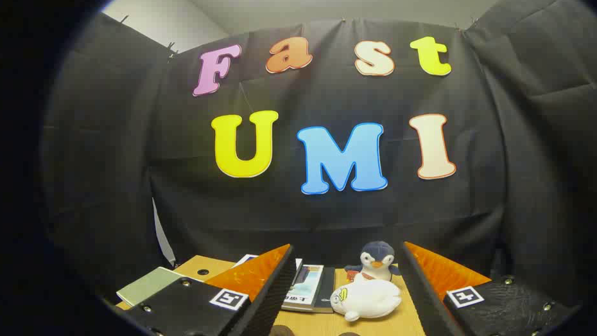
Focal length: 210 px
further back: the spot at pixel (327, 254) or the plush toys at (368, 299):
the spot at pixel (327, 254)
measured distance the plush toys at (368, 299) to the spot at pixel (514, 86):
105.5 cm
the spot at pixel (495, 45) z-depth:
47.6 cm
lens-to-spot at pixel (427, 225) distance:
70.6 cm
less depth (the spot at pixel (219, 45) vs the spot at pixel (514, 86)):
the spot at pixel (514, 86)
